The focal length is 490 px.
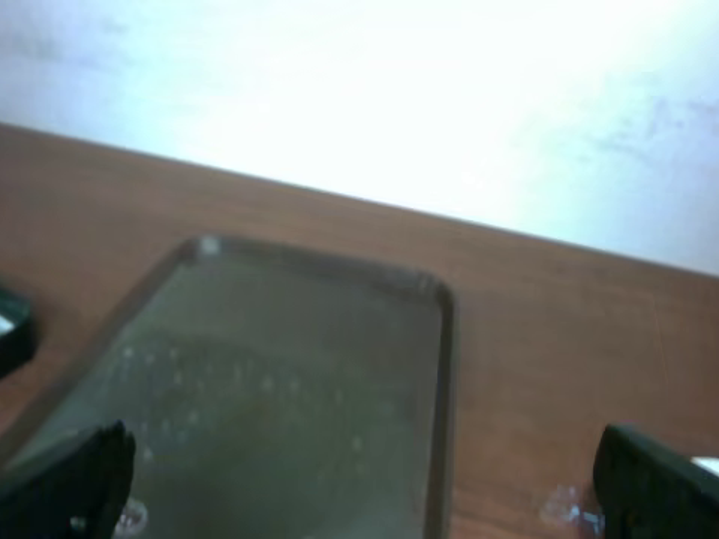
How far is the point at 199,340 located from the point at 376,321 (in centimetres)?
16.3

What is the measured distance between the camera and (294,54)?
1.987 ft

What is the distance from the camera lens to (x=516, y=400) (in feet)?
1.33

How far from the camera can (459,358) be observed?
44.1 cm

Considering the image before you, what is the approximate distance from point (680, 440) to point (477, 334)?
183mm

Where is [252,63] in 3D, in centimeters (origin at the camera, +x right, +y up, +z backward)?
(-13.9, 26.7, -62.7)

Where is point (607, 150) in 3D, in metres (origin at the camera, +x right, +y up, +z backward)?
(0.290, 0.139, -0.562)

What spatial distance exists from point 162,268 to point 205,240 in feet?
0.20

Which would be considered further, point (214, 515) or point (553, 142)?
point (553, 142)

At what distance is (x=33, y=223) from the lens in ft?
1.83

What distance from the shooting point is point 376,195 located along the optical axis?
0.68m

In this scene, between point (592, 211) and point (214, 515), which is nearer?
point (214, 515)

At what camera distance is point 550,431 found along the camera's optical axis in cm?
38.4

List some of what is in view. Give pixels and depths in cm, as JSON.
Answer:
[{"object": "tray", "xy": [274, 391], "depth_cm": 38.8}]

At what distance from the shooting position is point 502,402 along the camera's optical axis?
404mm

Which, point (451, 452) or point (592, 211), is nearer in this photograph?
point (451, 452)

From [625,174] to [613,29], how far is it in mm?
163

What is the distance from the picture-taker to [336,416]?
37.5cm
